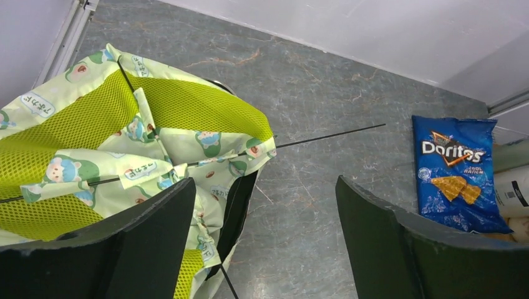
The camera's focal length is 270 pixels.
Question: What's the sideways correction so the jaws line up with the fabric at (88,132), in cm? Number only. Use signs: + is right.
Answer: -27.5

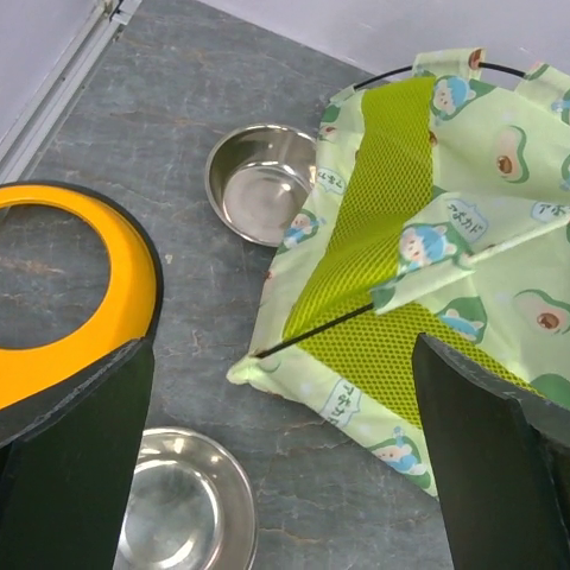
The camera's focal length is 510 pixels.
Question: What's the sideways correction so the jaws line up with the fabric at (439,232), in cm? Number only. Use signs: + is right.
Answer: 10.5

